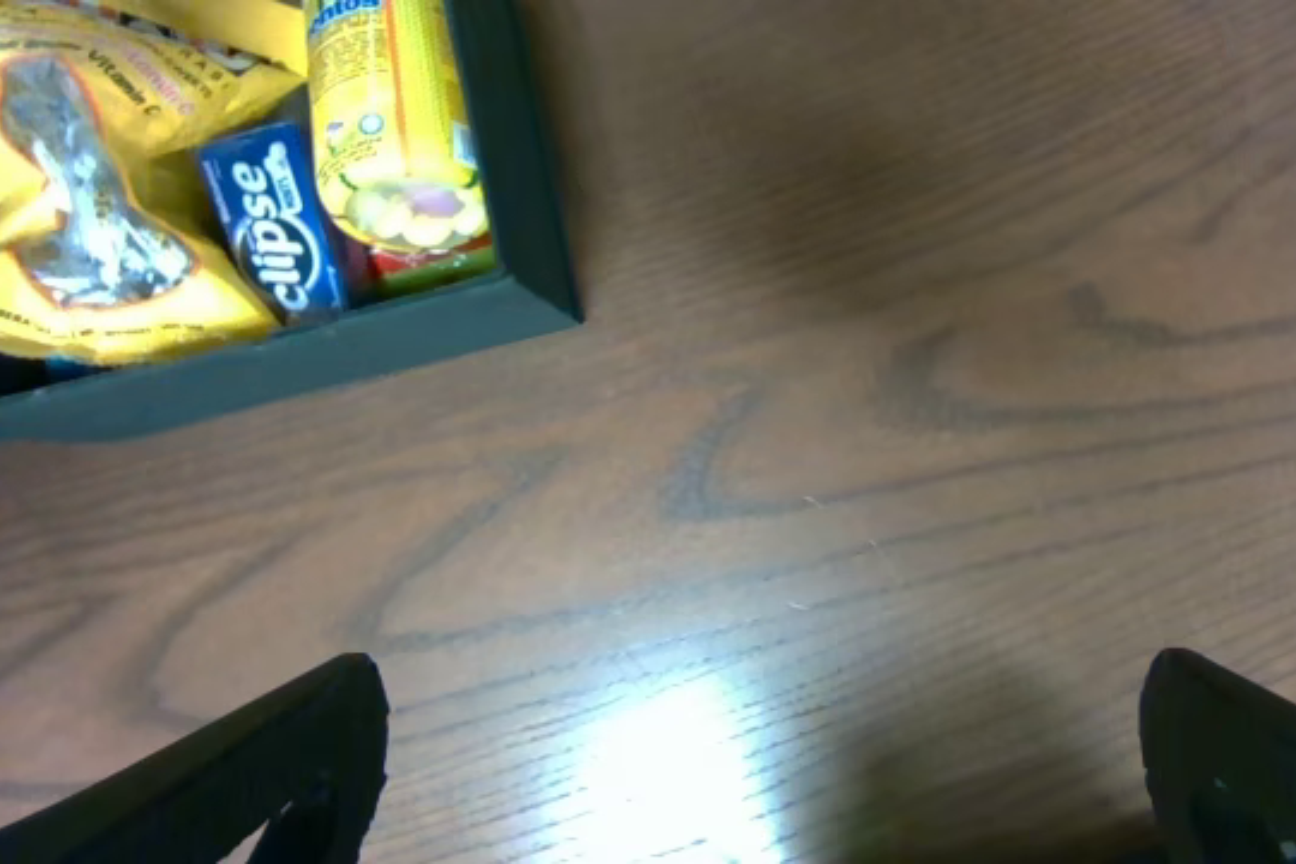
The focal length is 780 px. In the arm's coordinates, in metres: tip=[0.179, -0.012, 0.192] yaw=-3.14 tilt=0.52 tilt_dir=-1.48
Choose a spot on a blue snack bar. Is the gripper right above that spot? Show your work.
Blue snack bar: pixel (258, 164)
Going straight down, the gripper lands at: (782, 565)
Offset right in the image ≈ -0.176 m
Offset up in the image ≈ 0.136 m
Image right, in the arm's axes = (cos(yaw), sin(yaw)) = (cos(-3.14), sin(-3.14)) = (-1.000, -0.002)
Image up, in the arm's axes = (-sin(yaw), cos(yaw)) = (0.002, -1.000)
Move = offset right * image right + offset up * image up = -0.176 * (-1.000, -0.002) + 0.136 * (0.002, -1.000) = (0.176, -0.136) m
Target = tip + move = (0.179, -0.012) + (0.176, -0.136) = (0.355, -0.148) m
Length of the move = sqrt(0.176^2 + (-0.136)^2) = 0.222 m
Lined up (within 0.02 m)? 0.222 >= 0.02, so no
